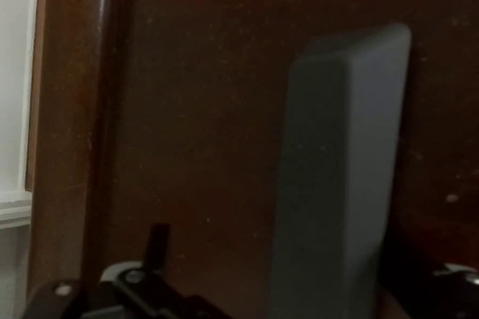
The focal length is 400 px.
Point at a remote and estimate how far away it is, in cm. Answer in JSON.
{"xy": [324, 180], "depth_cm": 14.4}
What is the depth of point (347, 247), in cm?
14.3
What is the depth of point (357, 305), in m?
0.150
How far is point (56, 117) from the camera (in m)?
0.242
